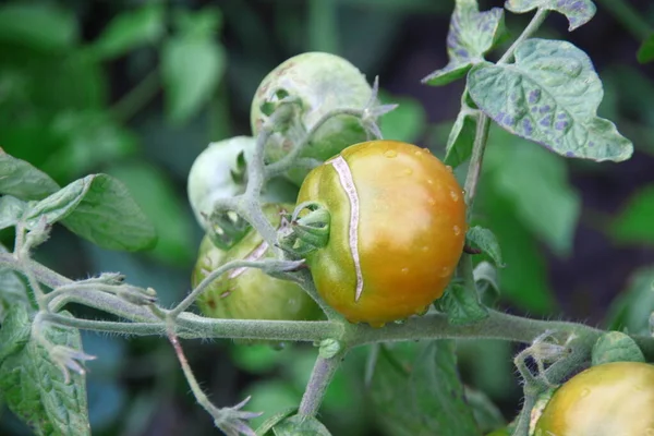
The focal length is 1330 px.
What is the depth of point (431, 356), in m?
0.525
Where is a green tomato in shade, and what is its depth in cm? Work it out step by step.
Position in the image: (313, 105)
Edges: (266, 160), (349, 62)
Size in pixels = √((349 − 266)² + (160 − 62)²) = 128 px
True size ≈ 4.7 cm
Distance = focal length × true size ÷ size in pixels = 1330 × 4.7 ÷ 128 = 48.8 cm
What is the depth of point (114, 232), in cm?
49.7
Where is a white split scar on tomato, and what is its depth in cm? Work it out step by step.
Position in the image: (353, 216)
Edges: (341, 156), (358, 300)
Size in pixels = √((358 − 341)² + (300 − 156)²) = 145 px
True size ≈ 4.6 cm
Distance = focal length × true size ÷ size in pixels = 1330 × 4.6 ÷ 145 = 42.2 cm
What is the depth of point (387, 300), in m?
0.416
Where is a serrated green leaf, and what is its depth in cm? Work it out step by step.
Position in the image: (550, 100)
Edges: (476, 65), (631, 148)
Size in pixels = √((631 − 476)² + (148 − 65)²) = 176 px
True size ≈ 5.7 cm
Distance = focal length × true size ÷ size in pixels = 1330 × 5.7 ÷ 176 = 43.1 cm
